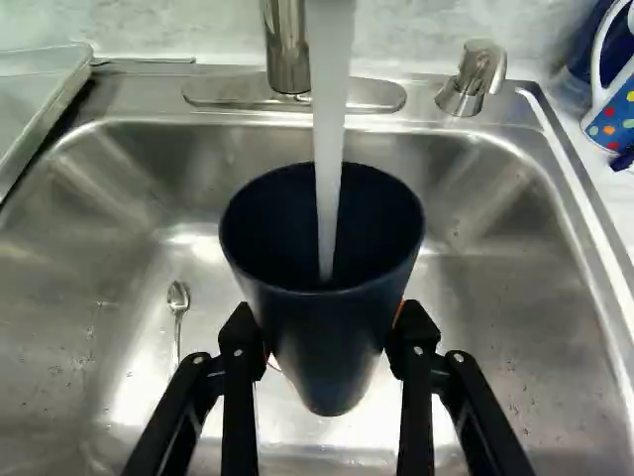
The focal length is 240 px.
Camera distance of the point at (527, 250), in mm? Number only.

250

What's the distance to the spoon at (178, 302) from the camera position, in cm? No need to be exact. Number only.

38

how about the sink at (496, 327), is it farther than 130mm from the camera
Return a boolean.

True

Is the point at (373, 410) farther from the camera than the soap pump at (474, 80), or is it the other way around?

point at (373, 410)

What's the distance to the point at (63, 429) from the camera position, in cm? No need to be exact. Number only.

27

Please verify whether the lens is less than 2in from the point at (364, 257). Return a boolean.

False

